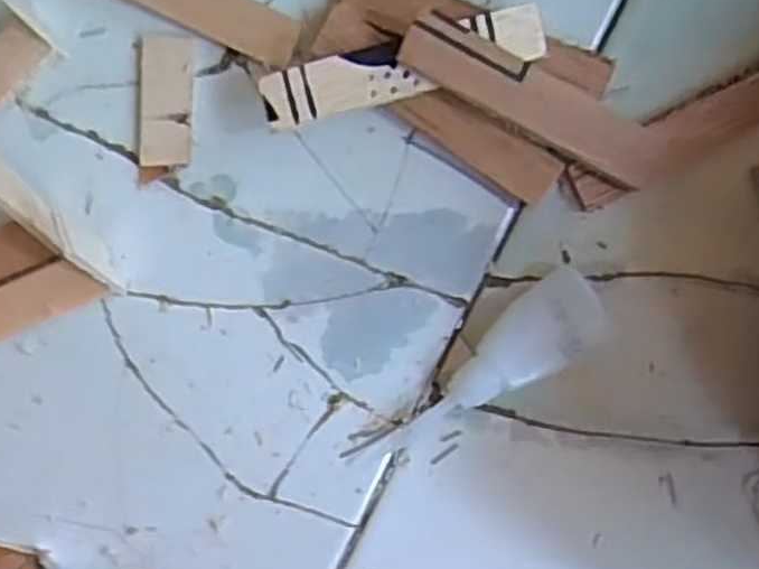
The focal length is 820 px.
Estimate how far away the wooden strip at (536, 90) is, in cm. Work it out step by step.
Endpoints: (405, 37), (669, 170)
True size ≈ 10.1 cm
Size in pixels = √((669 - 405)² + (170 - 37)²) = 296 px
Distance = focal length · true size / size in pixels = 820 · 10.1 / 296 = 28.0 cm
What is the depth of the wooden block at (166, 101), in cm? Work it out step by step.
Endpoints: (168, 35), (162, 168)
True size ≈ 4.8 cm
Size in pixels = √((168 - 162)² + (168 - 35)²) = 133 px
Distance = focal length · true size / size in pixels = 820 · 4.8 / 133 = 29.6 cm
